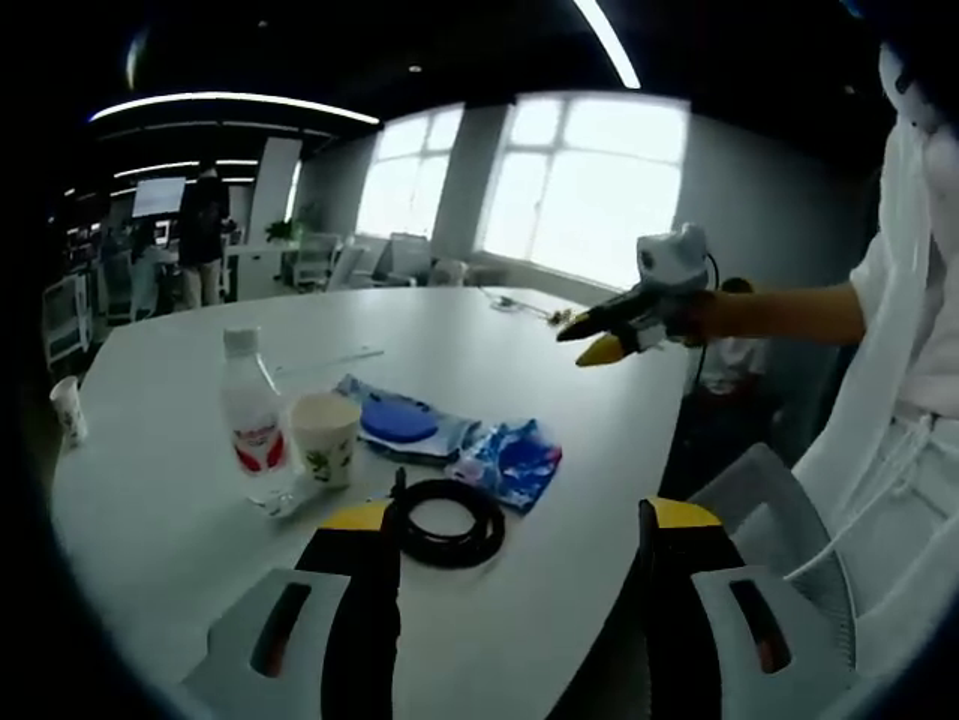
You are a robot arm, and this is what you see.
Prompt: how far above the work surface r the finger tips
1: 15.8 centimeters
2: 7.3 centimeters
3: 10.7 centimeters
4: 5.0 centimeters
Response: 1

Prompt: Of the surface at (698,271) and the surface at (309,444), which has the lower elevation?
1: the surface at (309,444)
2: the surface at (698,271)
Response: 1

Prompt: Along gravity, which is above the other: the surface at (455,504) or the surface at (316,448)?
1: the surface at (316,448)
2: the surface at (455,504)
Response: 1

